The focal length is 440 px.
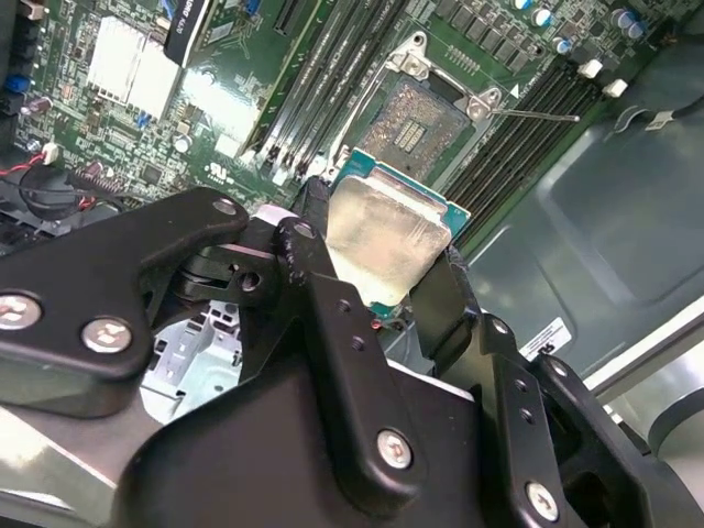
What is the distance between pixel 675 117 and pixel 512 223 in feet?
0.351

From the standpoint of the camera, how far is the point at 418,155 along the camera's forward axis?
27.8 centimetres

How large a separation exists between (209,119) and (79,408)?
24.5cm

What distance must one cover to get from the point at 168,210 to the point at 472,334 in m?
0.081

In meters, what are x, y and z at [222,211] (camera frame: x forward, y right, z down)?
(0.101, -0.029, -0.012)

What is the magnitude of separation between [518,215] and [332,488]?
0.270 metres

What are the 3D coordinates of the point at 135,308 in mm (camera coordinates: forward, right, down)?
(66, -32, 7)

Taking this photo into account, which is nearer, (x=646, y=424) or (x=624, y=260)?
(x=624, y=260)

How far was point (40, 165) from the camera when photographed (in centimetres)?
28.4

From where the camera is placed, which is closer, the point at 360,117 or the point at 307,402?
the point at 307,402

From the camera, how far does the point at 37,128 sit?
0.274 meters

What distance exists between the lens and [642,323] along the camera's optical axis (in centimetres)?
17.8

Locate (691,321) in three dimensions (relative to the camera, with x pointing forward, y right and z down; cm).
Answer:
(16.2, 12.8, 2.2)

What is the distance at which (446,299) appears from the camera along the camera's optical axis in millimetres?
135

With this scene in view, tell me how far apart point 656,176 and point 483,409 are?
0.629ft

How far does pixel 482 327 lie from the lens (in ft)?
0.379

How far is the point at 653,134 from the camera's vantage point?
0.228 meters

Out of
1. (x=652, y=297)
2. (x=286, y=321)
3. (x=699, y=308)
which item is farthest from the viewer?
(x=652, y=297)

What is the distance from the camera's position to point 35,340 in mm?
54

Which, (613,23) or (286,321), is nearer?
(286,321)

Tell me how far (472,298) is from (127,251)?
94 millimetres

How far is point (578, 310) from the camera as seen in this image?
0.216 metres

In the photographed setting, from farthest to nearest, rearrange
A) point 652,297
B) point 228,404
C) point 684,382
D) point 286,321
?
point 684,382
point 652,297
point 286,321
point 228,404
